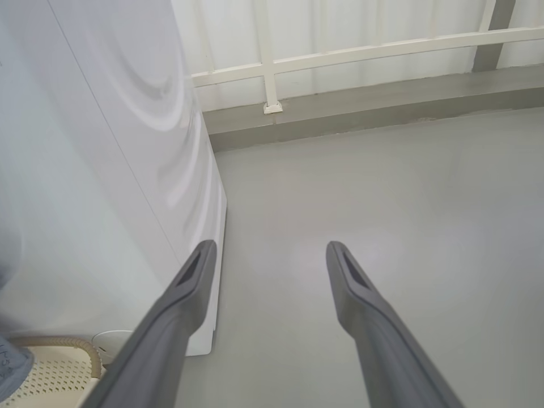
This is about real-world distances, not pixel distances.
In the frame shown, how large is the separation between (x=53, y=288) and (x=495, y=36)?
58.68 inches

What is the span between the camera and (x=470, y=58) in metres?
1.174

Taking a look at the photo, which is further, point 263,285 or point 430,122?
point 430,122

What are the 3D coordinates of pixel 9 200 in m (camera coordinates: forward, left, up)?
(0.247, 0.248, 0.004)

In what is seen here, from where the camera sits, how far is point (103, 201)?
24.2cm

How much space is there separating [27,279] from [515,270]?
77.7 centimetres

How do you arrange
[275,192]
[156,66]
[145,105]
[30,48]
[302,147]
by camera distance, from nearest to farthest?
1. [30,48]
2. [145,105]
3. [156,66]
4. [275,192]
5. [302,147]

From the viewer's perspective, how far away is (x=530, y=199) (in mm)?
667

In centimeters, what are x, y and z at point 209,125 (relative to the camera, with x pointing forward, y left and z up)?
(113.0, 25.4, 31.2)

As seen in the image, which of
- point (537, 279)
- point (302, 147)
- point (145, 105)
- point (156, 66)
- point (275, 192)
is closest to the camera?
point (145, 105)

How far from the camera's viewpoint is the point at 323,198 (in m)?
0.785

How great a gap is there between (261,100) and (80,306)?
106.3cm

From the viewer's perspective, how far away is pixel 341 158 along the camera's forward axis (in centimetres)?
94.5

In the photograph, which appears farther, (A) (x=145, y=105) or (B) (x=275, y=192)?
(B) (x=275, y=192)

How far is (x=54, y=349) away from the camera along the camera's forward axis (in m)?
0.363

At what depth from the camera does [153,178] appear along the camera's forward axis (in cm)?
33.5

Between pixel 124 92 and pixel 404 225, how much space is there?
2.009ft

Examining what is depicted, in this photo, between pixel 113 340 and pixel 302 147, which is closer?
pixel 113 340

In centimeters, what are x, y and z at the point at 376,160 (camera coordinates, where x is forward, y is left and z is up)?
(90.1, -32.8, 13.5)

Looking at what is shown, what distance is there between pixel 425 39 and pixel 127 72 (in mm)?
1131

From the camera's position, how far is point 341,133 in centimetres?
108.1

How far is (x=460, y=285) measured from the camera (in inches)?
20.13

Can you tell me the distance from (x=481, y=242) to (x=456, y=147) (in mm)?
431
